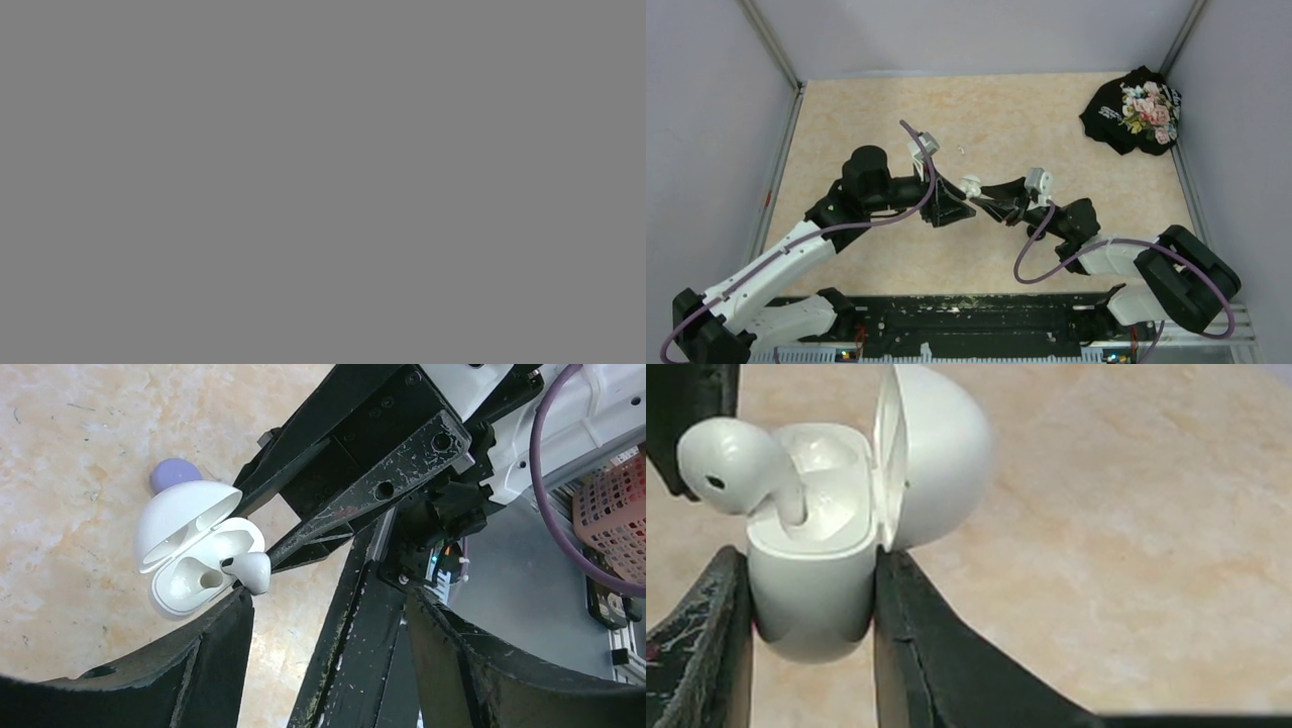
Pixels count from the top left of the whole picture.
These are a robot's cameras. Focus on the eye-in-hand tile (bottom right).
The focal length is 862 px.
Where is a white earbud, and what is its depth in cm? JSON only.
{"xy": [734, 459], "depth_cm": 13.0}
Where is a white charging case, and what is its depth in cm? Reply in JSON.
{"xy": [813, 573], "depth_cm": 12.5}
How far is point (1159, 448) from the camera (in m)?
0.63
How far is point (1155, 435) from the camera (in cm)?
64.6
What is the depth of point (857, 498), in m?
0.13
